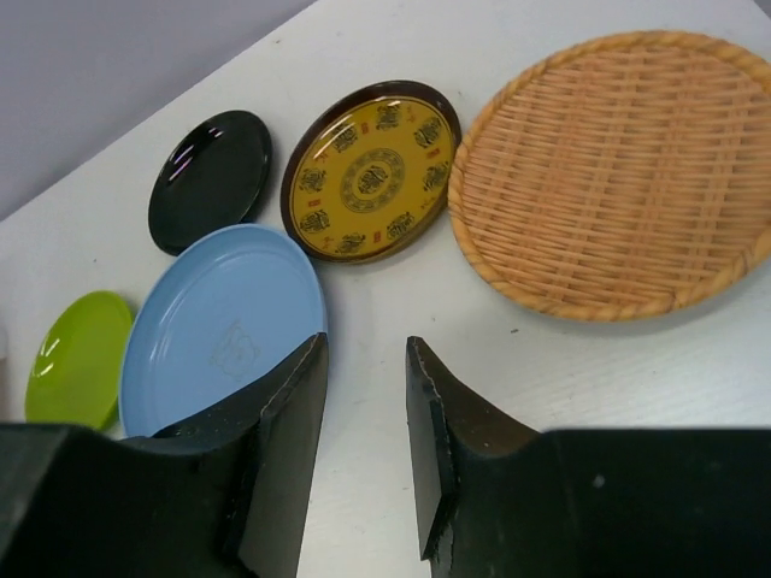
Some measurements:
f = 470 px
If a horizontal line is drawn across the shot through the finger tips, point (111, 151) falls above it.
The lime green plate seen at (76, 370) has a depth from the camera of 447 mm.
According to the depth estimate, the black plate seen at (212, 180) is 437 mm from the camera.
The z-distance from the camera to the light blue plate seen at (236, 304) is 378 mm.
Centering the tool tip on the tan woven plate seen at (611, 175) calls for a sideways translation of 133 mm to the right.
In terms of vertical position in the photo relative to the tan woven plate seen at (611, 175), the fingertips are further down.
